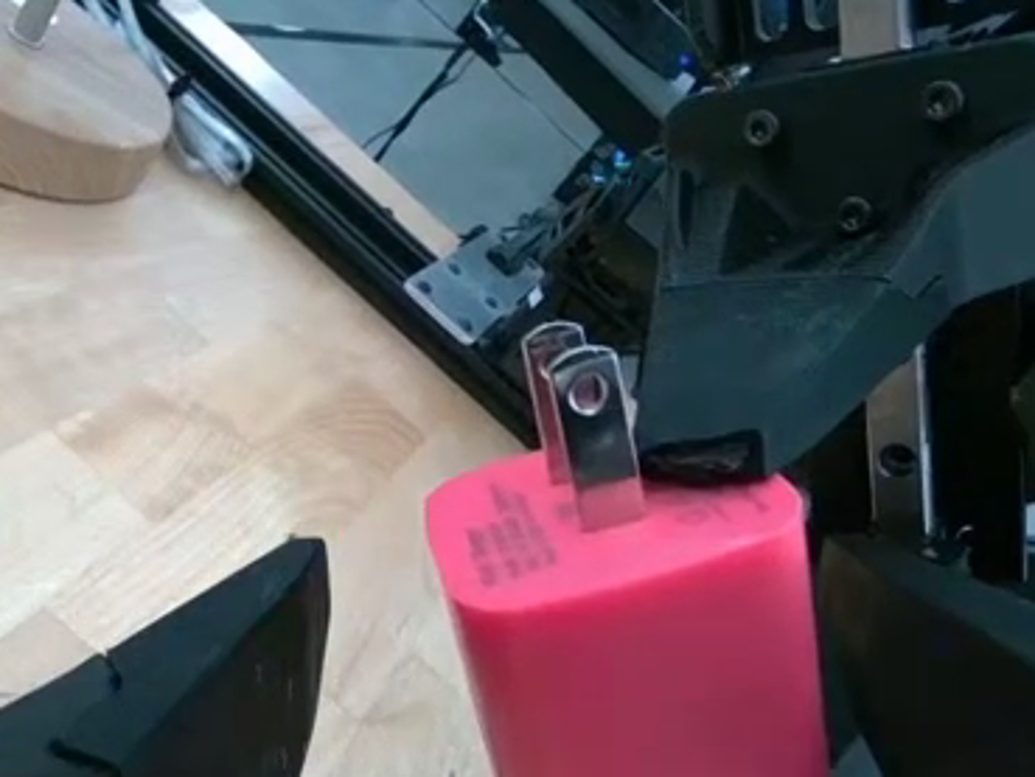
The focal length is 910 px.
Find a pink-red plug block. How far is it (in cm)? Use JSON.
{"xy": [635, 666], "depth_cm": 8.2}
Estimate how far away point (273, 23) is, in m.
3.485
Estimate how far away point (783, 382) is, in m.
0.092
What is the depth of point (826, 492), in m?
0.163
